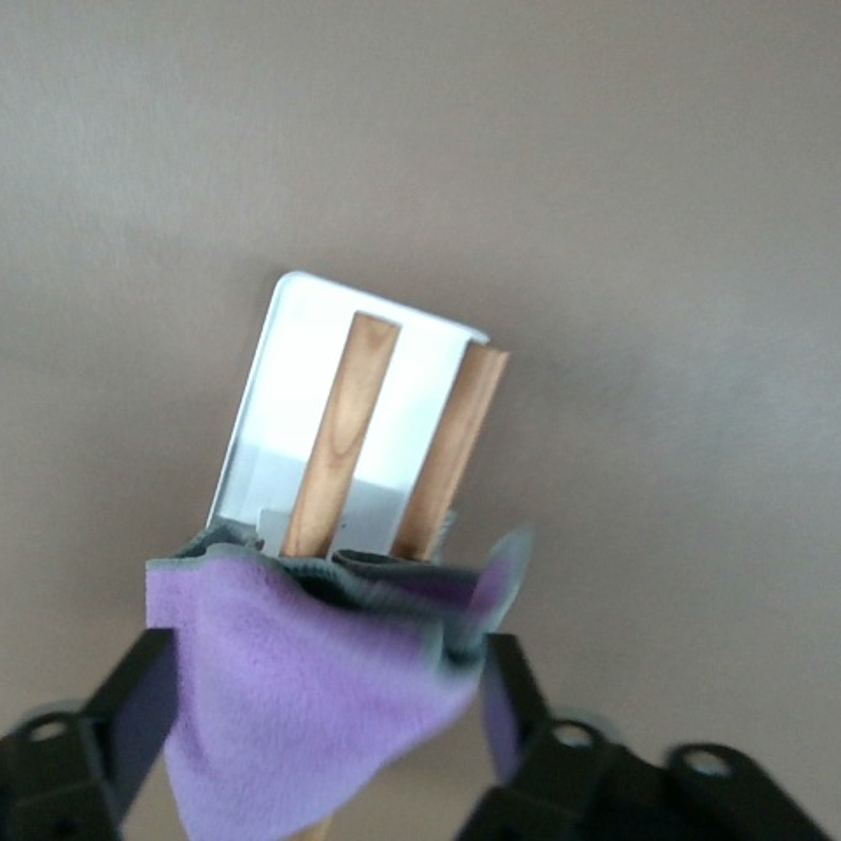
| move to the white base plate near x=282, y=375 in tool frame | 3.4 cm left, then 7.3 cm up, then 17.0 cm forward |
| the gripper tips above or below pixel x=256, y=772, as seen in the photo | above |
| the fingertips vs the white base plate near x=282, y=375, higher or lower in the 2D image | lower |
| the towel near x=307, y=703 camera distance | 20.5 cm |
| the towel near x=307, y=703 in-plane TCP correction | 1.0 cm left, then 2.5 cm down |
